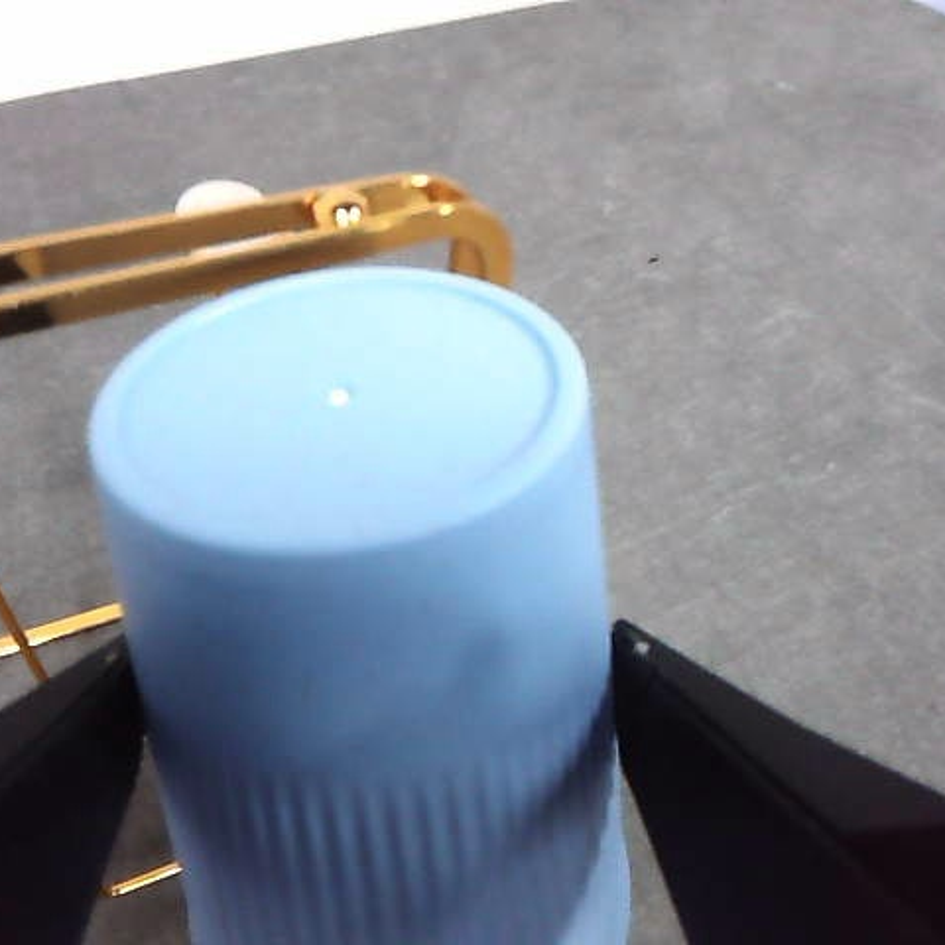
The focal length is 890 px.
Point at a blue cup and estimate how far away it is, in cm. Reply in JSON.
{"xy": [345, 461], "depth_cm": 8.9}
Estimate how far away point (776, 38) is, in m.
0.603
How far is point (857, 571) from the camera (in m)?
0.309
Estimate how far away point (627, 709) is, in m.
0.121
